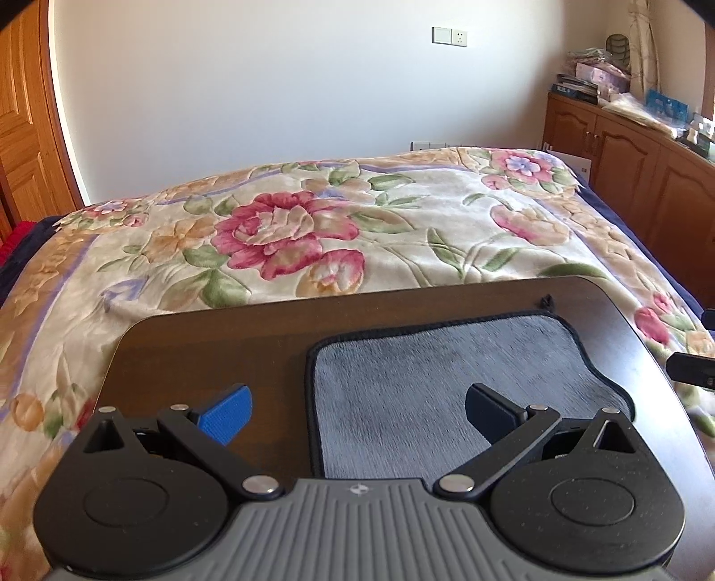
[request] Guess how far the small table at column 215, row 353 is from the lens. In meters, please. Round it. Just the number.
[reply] 0.32
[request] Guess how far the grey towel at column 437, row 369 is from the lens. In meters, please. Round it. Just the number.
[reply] 0.30
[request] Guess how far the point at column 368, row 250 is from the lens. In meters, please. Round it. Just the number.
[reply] 0.49
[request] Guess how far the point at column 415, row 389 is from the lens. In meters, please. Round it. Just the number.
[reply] 0.28
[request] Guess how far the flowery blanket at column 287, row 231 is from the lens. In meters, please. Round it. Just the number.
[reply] 0.53
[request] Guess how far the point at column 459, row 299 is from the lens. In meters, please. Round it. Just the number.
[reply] 0.38
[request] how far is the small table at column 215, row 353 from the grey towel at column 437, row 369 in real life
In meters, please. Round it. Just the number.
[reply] 0.22
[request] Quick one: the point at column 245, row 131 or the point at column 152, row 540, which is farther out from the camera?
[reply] point at column 245, row 131
